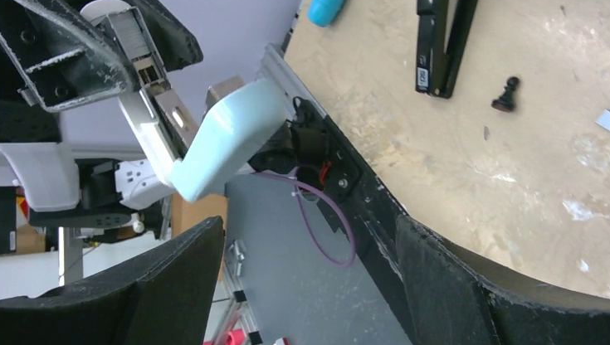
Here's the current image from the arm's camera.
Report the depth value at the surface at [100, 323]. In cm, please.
6.4 cm
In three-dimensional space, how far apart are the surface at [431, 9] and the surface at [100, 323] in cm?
39.0 cm
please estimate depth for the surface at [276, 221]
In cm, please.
73.0 cm
